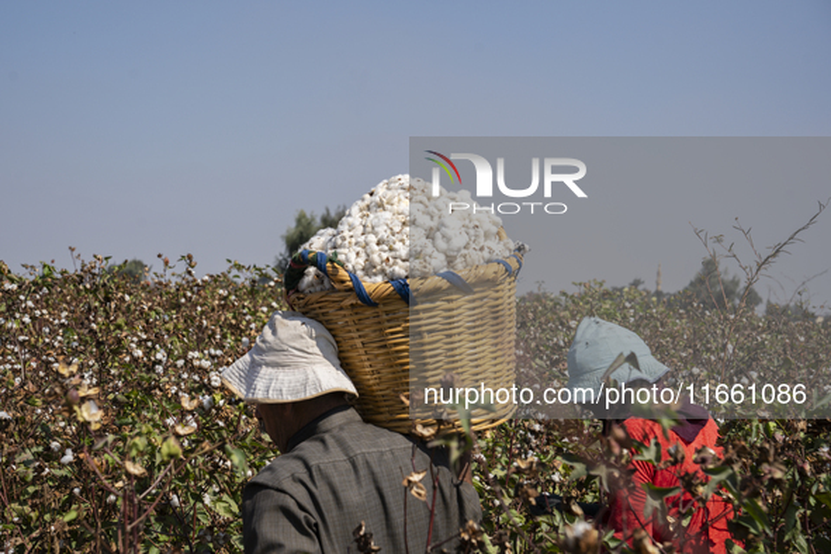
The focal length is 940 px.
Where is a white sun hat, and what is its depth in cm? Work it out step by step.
Location: (288, 363)
Opposite edges: (222, 377), (336, 353)
Apparent size = √((336 - 222)² + (377 - 353)²) = 116 px
Real size ≈ 27.9 cm
Distance = focal length × real size / apparent size = 940 × 27.9 / 116 = 226.1 cm
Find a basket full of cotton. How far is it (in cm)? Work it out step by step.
Location: (414, 300)
Opposite edges: (371, 190), (478, 429)
Apparent size = √((478 - 371)² + (429 - 190)²) = 262 px
Real size ≈ 61.5 cm
Distance = focal length × real size / apparent size = 940 × 61.5 / 262 = 220.6 cm
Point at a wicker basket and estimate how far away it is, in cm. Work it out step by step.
Location: (422, 336)
Opposite edges: (293, 308), (512, 339)
Apparent size = √((512 - 293)² + (339 - 308)²) = 221 px
Real size ≈ 52.0 cm
Distance = focal length × real size / apparent size = 940 × 52.0 / 221 = 221.2 cm
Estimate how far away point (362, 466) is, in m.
2.193
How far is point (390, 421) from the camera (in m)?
2.310
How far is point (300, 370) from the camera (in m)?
2.249
